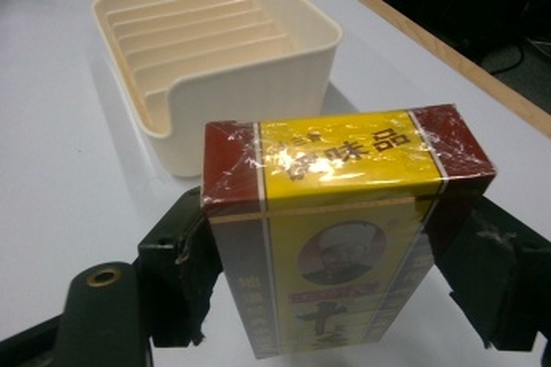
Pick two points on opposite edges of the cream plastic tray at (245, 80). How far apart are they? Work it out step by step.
Real span ~ 14.6 cm
Edge pixels: (125, 88), (325, 88)
Span in pixels = 325 - 125 = 200 px
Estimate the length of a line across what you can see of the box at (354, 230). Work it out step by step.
Real span ~ 5.1 cm
Edge pixels: (216, 241), (460, 223)
Span in pixels = sqrt((460 - 216)**2 + (241 - 223)**2) = 245 px
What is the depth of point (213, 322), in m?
0.202
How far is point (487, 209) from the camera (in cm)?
7.8
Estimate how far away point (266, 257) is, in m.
0.076
